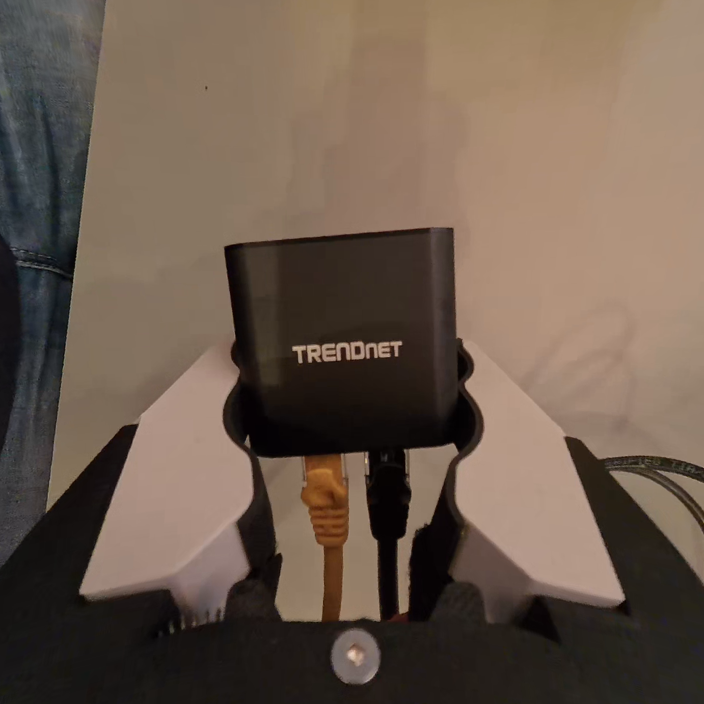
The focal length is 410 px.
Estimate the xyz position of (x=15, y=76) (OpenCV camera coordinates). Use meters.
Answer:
(-0.215, -0.174, 0.273)

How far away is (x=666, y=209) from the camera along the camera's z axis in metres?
0.273

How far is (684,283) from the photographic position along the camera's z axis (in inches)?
10.45

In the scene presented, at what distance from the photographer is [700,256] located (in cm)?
26.9

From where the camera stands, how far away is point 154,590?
0.192 ft

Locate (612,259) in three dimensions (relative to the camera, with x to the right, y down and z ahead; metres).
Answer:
(0.166, -0.058, 0.265)

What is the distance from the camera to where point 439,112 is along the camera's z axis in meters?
0.274

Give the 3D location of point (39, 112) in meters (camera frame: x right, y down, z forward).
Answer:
(-0.204, -0.155, 0.278)

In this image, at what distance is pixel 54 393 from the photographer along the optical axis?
26.6 cm

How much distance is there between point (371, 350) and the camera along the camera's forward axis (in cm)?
9.3

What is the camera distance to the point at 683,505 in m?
0.243

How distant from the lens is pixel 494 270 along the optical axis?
10.25 inches

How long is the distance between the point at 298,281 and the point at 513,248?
0.212m

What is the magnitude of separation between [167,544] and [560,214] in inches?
11.29

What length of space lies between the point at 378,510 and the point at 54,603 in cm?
6.9
